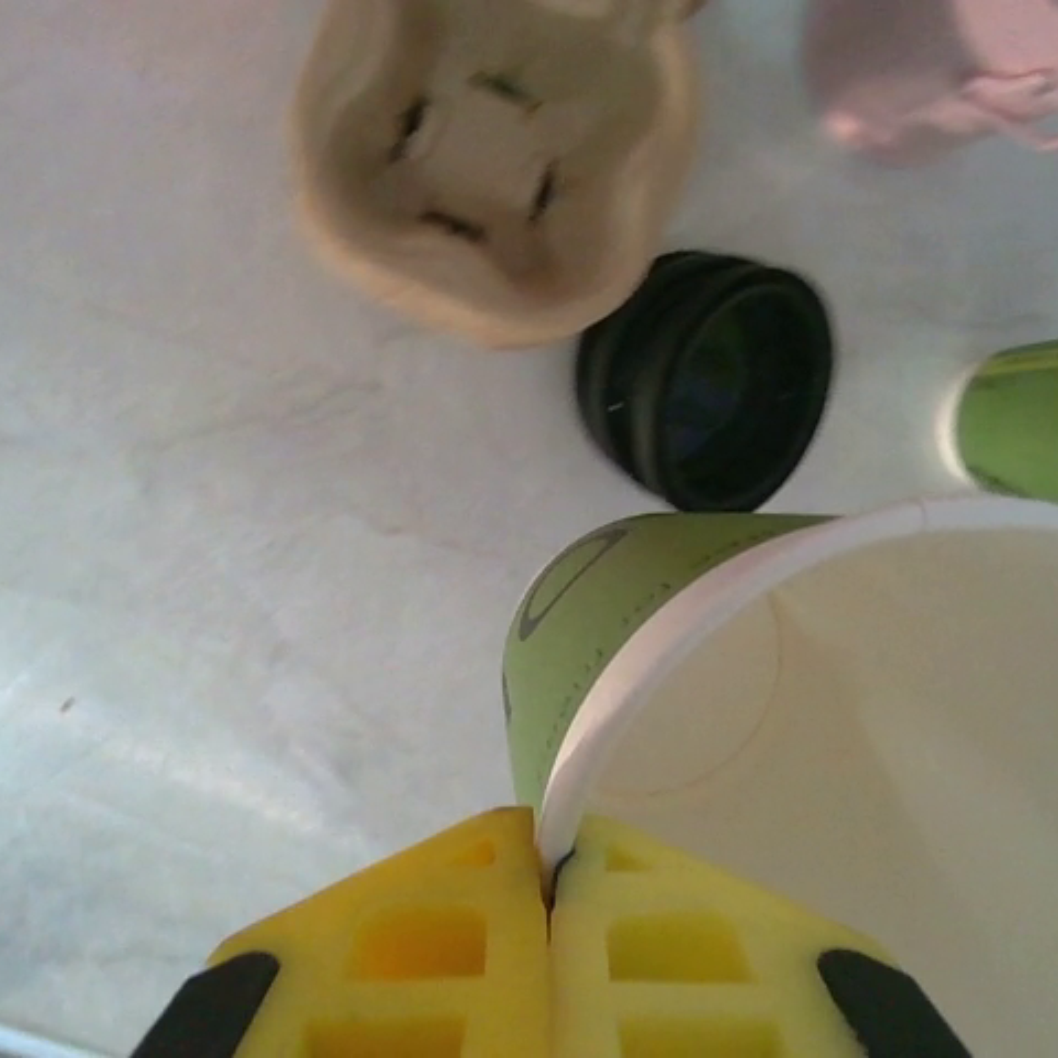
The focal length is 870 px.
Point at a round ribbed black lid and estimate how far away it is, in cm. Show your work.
Pixel: (708, 386)
Edge pixels: (621, 471), (808, 284)
Span in the image = √((808 - 621)² + (471 - 284)²) = 264 px
Real span ≈ 8.9 cm
Distance from the camera = focal length · real span / span in the image = 870 · 8.9 / 264 = 29.3 cm
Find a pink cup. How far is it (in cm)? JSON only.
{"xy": [942, 67], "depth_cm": 28.6}
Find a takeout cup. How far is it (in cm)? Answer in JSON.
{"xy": [895, 728], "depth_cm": 14.8}
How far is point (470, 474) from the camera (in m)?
0.338
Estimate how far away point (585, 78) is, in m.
0.256
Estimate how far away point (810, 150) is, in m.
0.351
